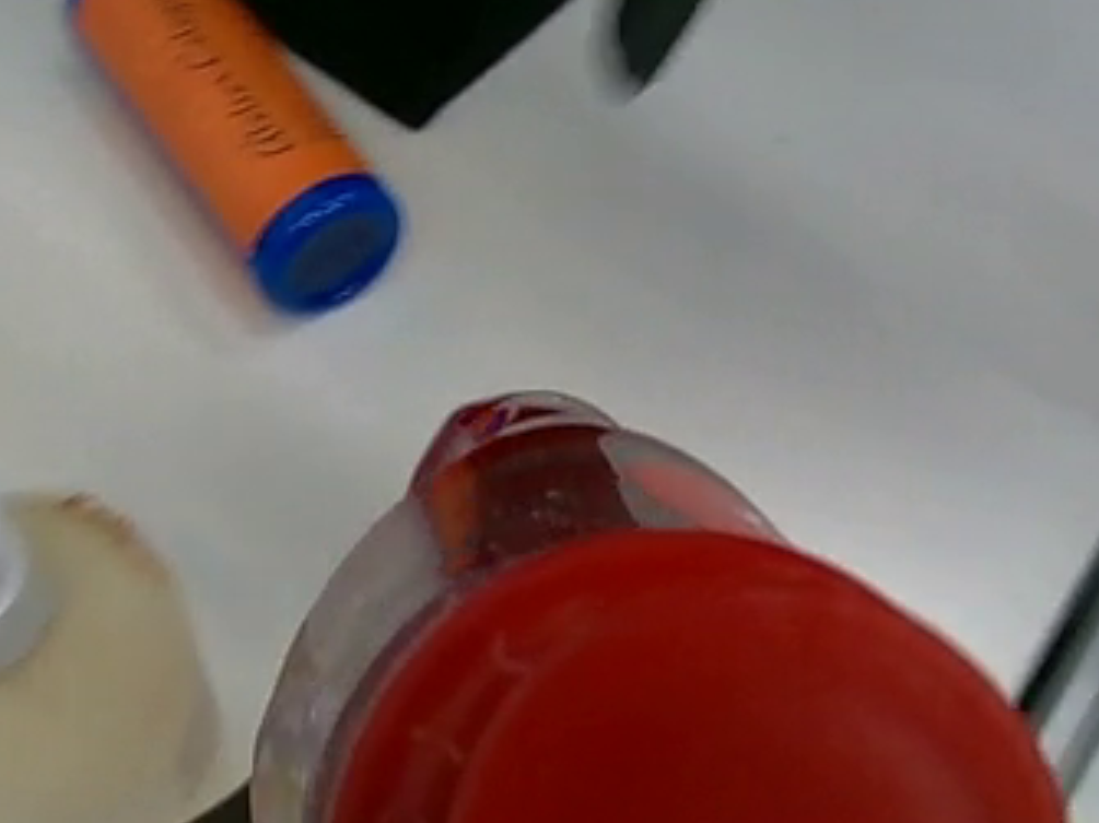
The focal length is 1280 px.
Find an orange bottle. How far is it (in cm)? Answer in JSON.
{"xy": [185, 54], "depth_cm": 41.6}
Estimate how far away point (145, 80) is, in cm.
42.0
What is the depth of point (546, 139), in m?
0.496
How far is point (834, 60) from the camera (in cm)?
53.9
